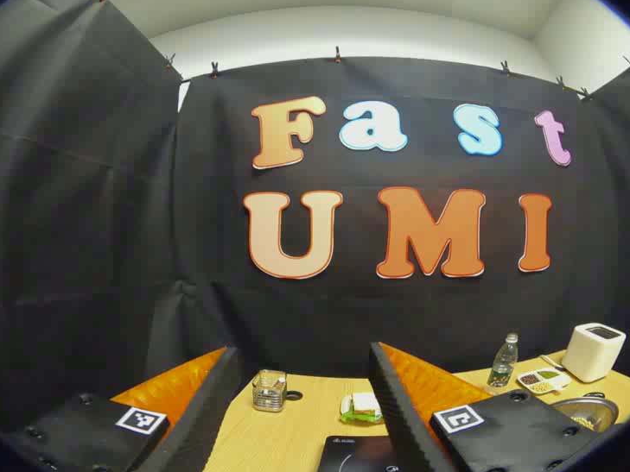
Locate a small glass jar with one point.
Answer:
[270, 391]

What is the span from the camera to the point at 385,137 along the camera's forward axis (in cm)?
84.0

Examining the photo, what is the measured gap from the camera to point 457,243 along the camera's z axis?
0.779 metres

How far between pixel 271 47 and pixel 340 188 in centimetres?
87.4

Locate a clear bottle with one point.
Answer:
(505, 361)

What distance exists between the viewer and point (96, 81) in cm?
43.5

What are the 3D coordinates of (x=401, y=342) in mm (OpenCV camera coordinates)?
(276, 380, 786)

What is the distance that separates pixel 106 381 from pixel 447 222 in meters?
1.079

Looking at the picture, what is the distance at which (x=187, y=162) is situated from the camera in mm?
853

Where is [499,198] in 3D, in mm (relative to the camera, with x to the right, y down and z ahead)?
(617, -136, 769)

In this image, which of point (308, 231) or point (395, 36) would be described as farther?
point (395, 36)

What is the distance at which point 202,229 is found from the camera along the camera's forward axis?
0.869 meters

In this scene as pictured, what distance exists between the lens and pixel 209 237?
877mm

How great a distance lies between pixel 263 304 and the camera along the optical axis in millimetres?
855

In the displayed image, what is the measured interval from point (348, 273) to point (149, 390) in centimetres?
76.1

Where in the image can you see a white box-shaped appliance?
(594, 352)

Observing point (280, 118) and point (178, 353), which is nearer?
point (178, 353)

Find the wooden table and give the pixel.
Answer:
(265, 449)

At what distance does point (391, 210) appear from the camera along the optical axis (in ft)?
2.671

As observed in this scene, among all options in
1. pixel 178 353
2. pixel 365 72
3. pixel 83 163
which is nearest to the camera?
pixel 83 163

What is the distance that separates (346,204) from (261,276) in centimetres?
36.9
